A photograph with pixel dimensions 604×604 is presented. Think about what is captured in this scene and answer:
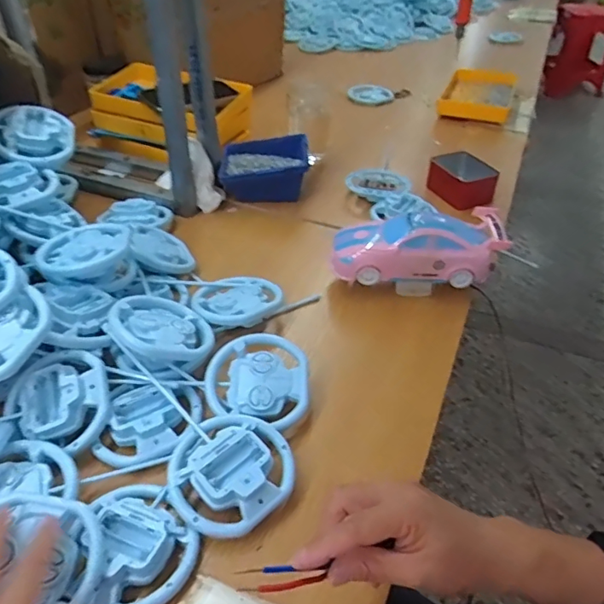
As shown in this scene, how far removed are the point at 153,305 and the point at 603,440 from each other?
131.1cm

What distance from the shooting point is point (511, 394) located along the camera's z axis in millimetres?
1485

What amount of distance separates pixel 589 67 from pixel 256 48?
1.432m

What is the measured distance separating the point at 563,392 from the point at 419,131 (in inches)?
36.24

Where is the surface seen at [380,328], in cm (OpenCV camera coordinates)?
(9.4, 3.2, 63.5)

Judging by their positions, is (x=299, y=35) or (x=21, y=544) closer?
(x=21, y=544)

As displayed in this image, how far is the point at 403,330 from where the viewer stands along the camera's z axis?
630 millimetres

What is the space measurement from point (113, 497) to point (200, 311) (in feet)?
0.705

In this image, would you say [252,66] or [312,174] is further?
[252,66]

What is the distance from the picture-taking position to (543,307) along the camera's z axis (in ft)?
5.719

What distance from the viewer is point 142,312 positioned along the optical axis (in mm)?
551

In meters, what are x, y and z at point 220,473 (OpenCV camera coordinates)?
(-0.068, 0.142, 0.443)

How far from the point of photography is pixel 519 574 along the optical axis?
1.101ft

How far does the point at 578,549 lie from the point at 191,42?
68.2cm

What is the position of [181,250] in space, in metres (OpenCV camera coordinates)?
(-0.160, -0.068, 0.703)

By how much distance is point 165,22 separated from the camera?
25.24 inches

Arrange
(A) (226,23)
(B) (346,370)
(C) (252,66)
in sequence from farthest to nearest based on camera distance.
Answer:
(C) (252,66) > (A) (226,23) > (B) (346,370)

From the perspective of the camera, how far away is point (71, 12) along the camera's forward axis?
0.991 meters

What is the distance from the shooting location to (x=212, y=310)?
0.598 m

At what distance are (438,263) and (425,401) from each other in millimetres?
175

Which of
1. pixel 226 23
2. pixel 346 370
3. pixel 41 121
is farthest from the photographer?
pixel 226 23

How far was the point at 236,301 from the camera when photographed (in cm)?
60.9

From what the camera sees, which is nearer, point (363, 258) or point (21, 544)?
point (21, 544)
